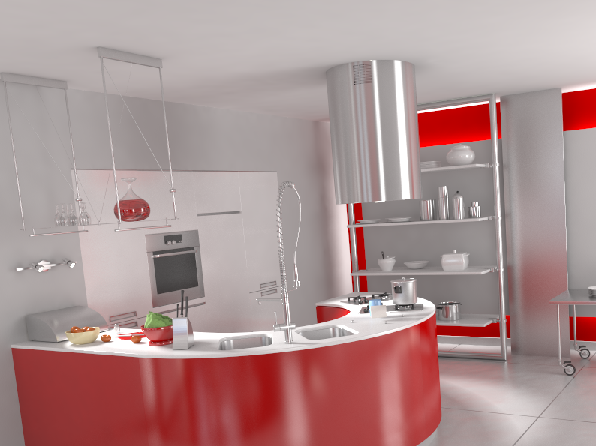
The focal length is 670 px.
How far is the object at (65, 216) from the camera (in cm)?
418.4
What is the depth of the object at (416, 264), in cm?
707.1
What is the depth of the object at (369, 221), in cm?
705.4
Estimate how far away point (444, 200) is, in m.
6.57
